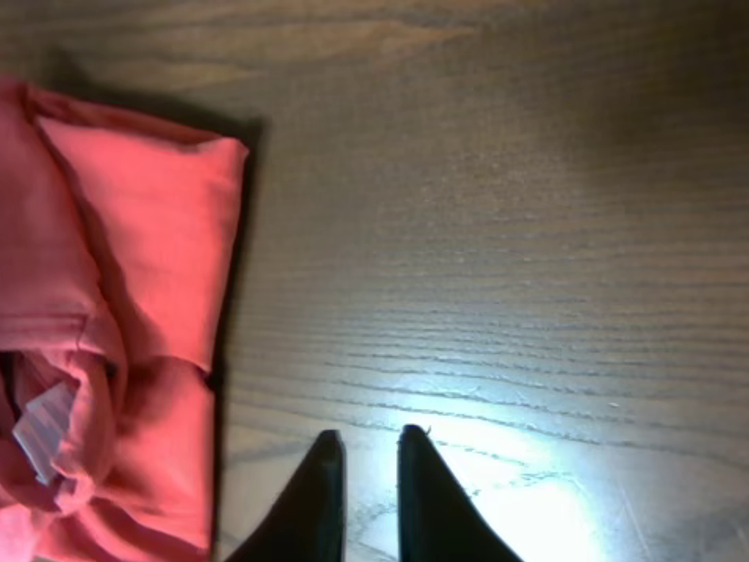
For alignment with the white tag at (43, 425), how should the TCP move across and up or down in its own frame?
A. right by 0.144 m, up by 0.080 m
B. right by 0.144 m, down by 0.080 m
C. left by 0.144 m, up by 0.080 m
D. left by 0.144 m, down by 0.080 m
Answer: D.
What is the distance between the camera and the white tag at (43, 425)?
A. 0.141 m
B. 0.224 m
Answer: B.
